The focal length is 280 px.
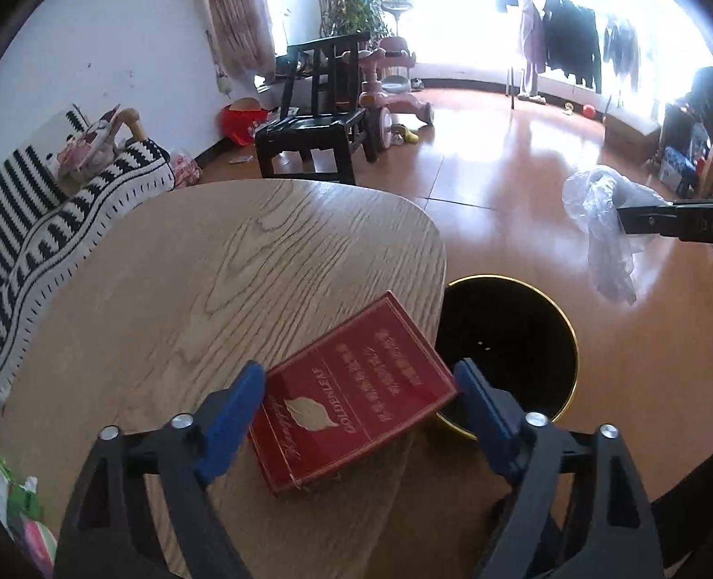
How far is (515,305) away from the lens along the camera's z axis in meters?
0.40

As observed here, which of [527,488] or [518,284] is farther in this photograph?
[518,284]

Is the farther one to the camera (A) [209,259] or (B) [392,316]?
(A) [209,259]

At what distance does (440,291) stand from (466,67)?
315.3 centimetres

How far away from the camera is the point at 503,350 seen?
0.49 meters

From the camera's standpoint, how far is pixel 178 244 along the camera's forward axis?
0.25 m

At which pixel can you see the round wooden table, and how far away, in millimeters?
(194, 285), 206 millimeters

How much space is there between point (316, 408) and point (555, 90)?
3.35 metres

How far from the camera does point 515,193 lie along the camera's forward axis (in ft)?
3.12

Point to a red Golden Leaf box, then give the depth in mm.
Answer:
(351, 396), 104 mm

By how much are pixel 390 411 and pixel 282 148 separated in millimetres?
1137

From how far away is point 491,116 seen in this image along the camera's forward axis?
1611 millimetres

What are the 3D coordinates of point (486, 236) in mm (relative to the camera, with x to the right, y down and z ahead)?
(407, -167, 816)

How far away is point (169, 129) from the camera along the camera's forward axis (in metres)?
1.32

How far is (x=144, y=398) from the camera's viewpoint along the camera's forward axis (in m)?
0.14

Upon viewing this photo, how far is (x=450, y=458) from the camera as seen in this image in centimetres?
45.2

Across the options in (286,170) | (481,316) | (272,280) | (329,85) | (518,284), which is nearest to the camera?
(272,280)

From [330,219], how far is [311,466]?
0.19 metres

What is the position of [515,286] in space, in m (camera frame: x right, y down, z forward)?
(0.242, -0.004, 0.383)

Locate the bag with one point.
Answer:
(601,211)
